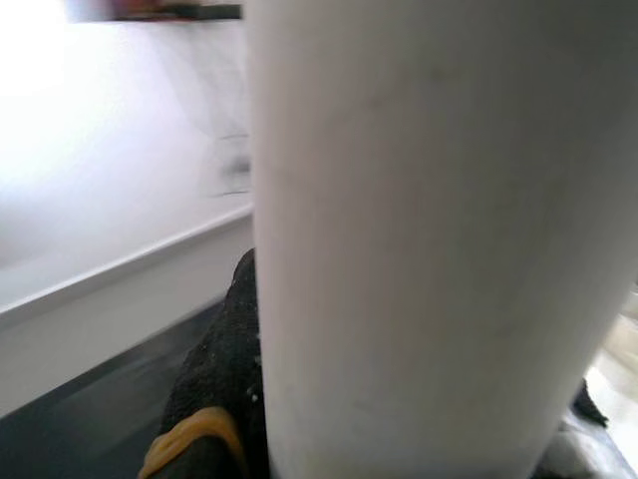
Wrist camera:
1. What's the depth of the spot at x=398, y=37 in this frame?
Around 1.6 inches
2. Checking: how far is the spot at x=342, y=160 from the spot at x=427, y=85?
Around 0.5 inches
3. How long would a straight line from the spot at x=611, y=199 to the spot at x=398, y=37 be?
Around 1.2 inches
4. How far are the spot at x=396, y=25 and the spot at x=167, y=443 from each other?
Around 2.5 inches
